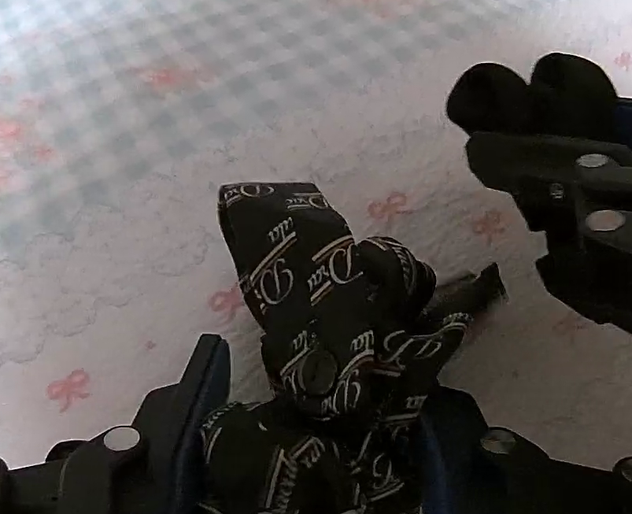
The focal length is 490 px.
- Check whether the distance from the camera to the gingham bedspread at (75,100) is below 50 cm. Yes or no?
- yes
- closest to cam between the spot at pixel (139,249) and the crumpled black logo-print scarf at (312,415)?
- the crumpled black logo-print scarf at (312,415)
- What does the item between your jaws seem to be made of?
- It seems to be made of soft, flexible fabric.
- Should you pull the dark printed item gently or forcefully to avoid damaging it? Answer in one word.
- Gently
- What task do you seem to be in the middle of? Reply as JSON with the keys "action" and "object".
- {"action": "gripping or manipulating", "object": "bunched black item with printed lettering"}
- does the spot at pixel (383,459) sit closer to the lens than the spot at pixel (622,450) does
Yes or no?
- yes
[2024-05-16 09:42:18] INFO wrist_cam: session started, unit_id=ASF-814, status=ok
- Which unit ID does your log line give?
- ASF-814
